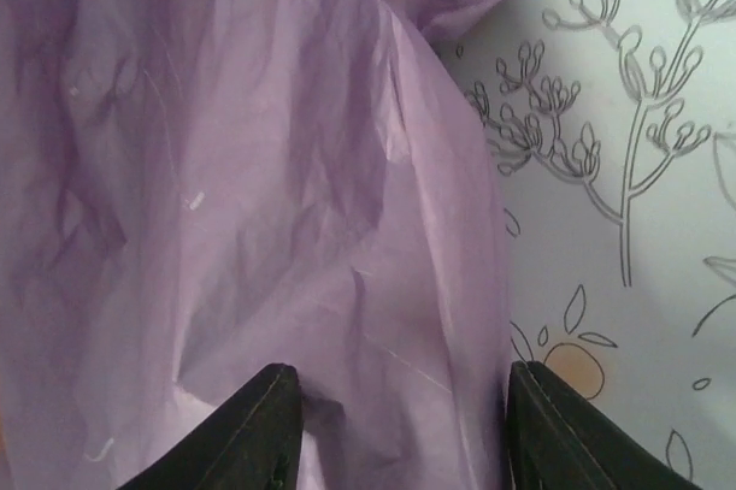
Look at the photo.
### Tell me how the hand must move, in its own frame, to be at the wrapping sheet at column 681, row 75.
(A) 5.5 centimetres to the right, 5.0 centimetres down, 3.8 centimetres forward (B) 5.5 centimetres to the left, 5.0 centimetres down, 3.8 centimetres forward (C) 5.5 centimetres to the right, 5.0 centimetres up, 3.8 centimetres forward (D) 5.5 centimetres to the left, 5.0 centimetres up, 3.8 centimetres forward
(C) 5.5 centimetres to the right, 5.0 centimetres up, 3.8 centimetres forward

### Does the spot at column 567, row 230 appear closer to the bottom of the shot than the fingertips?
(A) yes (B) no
(B) no

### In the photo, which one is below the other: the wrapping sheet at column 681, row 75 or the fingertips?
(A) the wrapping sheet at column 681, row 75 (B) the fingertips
(B) the fingertips

